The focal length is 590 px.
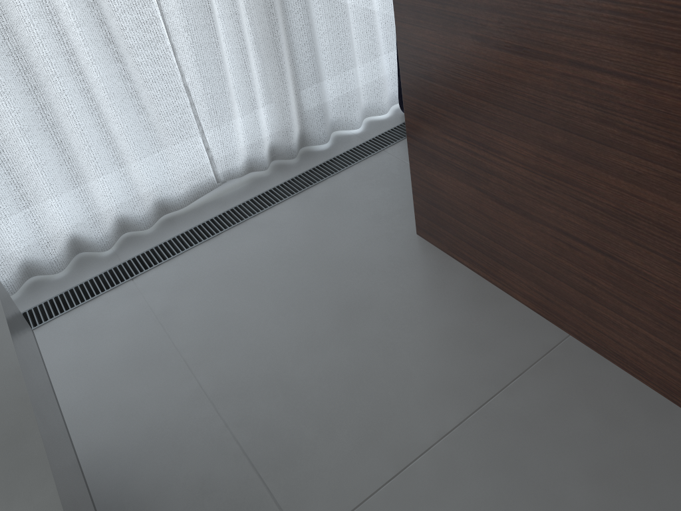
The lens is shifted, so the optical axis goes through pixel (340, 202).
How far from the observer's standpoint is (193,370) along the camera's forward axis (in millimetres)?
1563

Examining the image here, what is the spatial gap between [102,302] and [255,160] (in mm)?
774

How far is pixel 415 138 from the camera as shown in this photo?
1.64 metres

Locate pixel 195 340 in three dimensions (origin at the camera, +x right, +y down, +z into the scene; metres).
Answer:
(-0.41, 0.39, 1.65)

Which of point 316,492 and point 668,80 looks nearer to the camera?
point 668,80

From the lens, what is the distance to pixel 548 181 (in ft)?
4.23

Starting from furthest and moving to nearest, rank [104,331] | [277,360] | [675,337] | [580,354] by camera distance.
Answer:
[104,331] → [277,360] → [580,354] → [675,337]

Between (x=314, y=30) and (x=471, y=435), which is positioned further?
(x=314, y=30)

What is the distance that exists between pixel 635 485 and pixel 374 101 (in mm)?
1745

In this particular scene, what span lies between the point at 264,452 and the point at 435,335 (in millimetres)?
515

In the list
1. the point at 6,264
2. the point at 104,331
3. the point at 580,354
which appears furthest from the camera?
the point at 6,264

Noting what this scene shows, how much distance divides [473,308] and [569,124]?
0.62 metres

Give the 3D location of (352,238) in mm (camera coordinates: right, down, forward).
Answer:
(38, 116, 1914)

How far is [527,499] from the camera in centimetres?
116

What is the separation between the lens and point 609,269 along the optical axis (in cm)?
126

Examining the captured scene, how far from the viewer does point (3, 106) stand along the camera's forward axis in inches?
68.5

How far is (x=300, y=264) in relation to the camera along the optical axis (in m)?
1.85

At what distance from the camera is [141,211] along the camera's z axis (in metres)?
2.08

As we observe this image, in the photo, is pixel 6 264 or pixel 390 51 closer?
pixel 6 264

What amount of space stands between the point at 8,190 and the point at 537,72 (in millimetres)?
1562

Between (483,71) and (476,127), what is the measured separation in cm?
15

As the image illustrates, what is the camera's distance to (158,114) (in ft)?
6.55

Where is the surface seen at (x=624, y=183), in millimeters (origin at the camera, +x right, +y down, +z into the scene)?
(545, -38, 1126)
